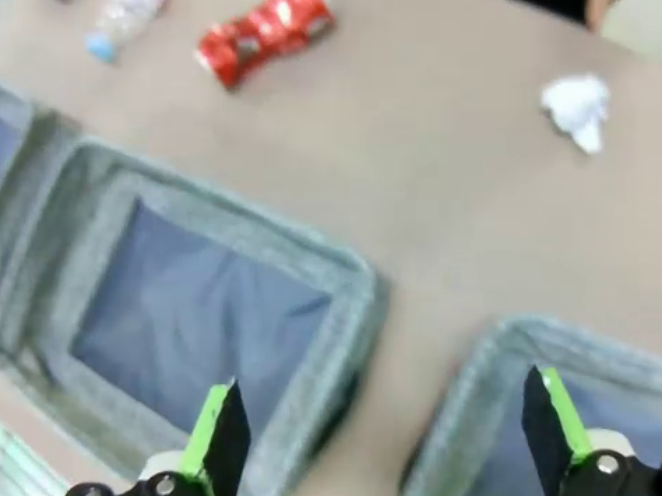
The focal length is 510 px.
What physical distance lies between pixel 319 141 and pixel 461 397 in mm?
242

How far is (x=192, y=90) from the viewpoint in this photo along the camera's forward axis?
0.47 metres

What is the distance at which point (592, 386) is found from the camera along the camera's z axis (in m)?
0.33

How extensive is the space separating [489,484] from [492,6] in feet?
1.35

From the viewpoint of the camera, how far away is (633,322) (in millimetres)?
342

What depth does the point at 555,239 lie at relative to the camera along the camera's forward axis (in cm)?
36.9

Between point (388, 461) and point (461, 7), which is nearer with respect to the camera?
point (388, 461)

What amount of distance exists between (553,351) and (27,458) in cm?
66.8

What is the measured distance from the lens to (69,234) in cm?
42.2

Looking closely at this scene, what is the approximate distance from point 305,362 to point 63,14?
1.763 feet

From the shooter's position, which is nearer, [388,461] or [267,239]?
[388,461]

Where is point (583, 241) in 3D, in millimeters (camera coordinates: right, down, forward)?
(194, -6, 364)

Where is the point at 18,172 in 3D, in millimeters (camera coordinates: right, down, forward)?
(-292, -71, 414)

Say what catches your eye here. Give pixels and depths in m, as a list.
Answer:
- red can [263, 34]: 0.427 m

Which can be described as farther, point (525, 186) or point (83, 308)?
point (83, 308)

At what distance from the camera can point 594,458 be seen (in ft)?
0.29

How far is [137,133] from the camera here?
47.5cm

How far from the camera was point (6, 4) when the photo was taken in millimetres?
601
